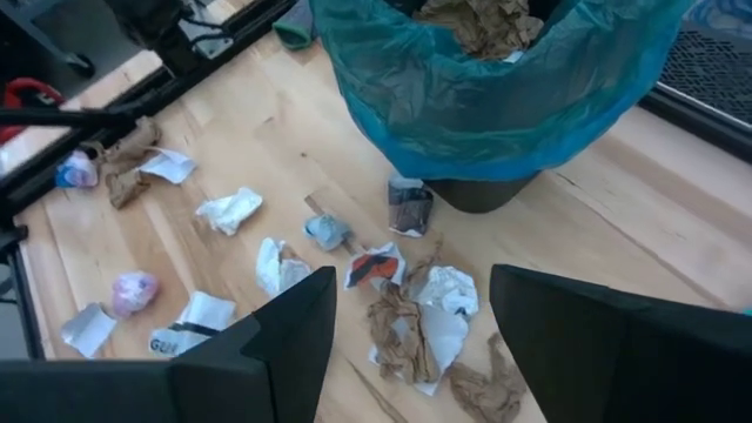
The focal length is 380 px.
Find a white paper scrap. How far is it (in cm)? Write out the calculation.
Location: (87, 329)
Opposite edges: (75, 317), (105, 340)
Size in pixels = √((105 - 75)² + (340 - 317)²) = 38 px
Real size ≈ 4.4 cm
Distance = focal length × real size / size in pixels = 380 × 4.4 / 38 = 44.0 cm
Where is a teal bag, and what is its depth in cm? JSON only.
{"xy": [465, 118], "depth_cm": 22.1}
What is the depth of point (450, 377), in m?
0.348
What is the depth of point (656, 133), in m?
0.414
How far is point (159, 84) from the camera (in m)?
0.640
